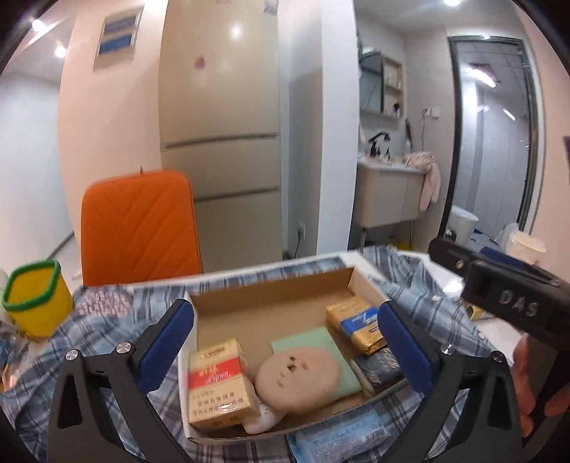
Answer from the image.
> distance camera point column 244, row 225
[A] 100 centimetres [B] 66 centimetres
[A] 100 centimetres
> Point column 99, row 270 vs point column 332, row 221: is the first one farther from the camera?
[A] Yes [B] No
[B] No
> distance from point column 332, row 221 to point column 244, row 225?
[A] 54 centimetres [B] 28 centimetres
[A] 54 centimetres
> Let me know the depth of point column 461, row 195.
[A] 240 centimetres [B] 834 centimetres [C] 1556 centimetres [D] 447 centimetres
[A] 240 centimetres
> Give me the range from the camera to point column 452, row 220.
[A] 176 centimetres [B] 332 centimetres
[A] 176 centimetres
